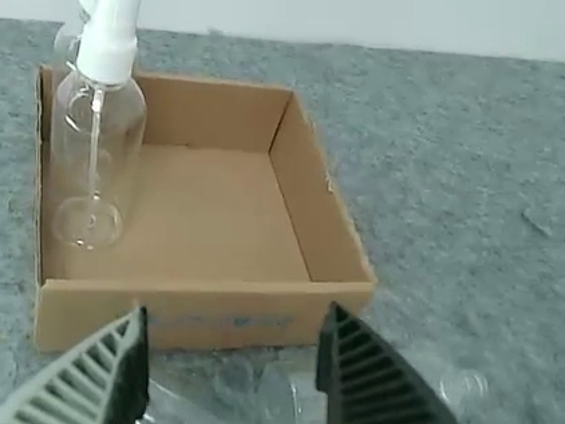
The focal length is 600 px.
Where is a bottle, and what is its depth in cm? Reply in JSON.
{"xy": [101, 106], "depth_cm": 34.1}
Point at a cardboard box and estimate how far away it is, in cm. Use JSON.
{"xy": [237, 249], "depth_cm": 43.3}
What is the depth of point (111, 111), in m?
0.34
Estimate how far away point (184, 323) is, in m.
0.35
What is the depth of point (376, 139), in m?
0.54
